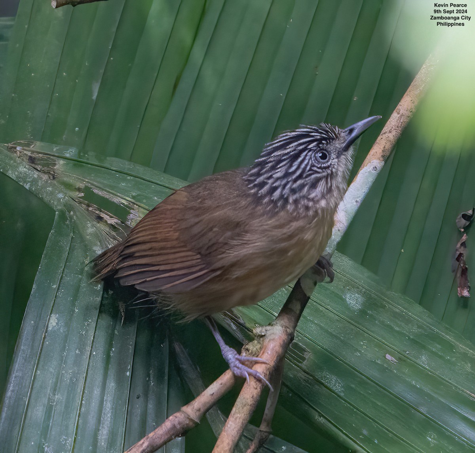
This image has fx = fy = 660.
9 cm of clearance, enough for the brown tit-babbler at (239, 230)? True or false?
true
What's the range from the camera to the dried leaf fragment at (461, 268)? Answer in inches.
11 in
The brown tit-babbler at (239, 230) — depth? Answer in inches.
8 in
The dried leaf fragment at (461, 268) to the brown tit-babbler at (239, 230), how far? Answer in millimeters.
127 mm
